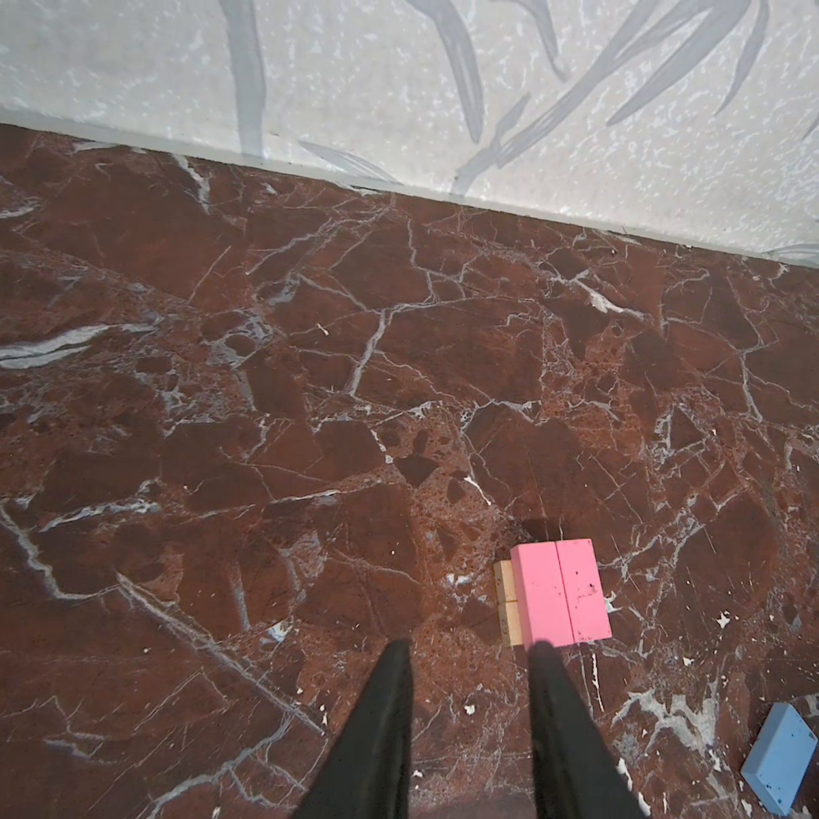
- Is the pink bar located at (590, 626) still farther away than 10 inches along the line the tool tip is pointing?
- no
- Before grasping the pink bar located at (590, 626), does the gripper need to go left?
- no
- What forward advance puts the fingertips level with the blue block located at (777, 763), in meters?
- ~0.116 meters
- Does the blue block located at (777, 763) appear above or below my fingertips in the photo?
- below
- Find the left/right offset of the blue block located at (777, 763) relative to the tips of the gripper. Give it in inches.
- 8.2 inches right
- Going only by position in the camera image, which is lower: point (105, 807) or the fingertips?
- point (105, 807)
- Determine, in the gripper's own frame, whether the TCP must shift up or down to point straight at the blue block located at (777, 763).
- down
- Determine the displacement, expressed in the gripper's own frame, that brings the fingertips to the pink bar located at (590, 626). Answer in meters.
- 0.077 meters right, 0.166 meters down, 0.147 meters forward
